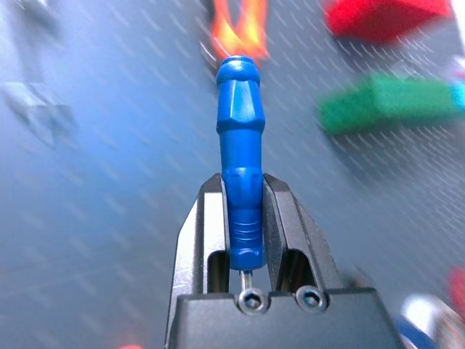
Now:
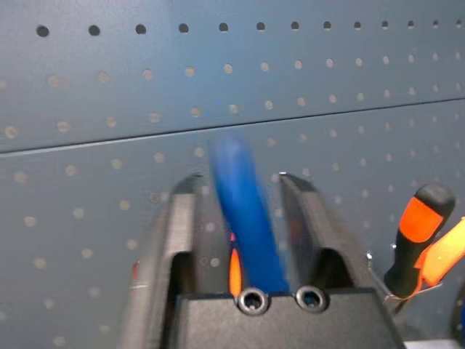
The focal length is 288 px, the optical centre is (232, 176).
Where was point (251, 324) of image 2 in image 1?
on the gripper
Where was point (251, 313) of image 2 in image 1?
on the gripper
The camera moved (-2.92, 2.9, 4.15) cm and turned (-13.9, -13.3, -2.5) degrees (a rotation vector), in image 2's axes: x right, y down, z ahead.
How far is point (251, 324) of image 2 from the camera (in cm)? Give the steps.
Same point in image 1: it moves with the camera, so can't triangulate
Depth ≈ 5.5 cm
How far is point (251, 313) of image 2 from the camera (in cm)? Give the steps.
Same point in image 1: it moves with the camera, so can't triangulate
Depth ≈ 5.7 cm
